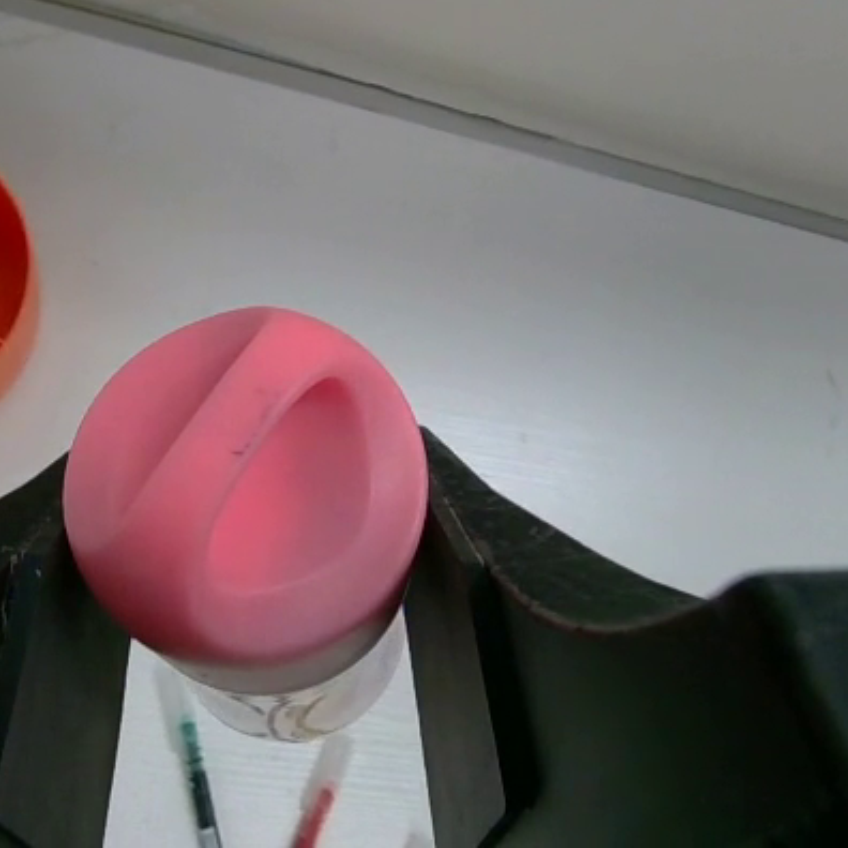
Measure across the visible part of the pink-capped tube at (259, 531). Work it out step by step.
Actual size ≈ 3.9 cm
Endpoints: (191, 326), (302, 659)
Size in pixels = √((302 − 191)² + (659 − 326)²) = 351 px
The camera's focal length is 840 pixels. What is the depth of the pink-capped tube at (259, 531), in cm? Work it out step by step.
Depth = focal length × actual size / size in pixels = 840 × 3.9 / 351 = 9.3 cm
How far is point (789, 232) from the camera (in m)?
0.643
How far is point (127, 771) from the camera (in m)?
0.440
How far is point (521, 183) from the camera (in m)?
0.600
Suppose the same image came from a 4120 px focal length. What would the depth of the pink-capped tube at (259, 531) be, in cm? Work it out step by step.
Depth = focal length × actual size / size in pixels = 4120 × 3.9 / 351 = 45.8 cm
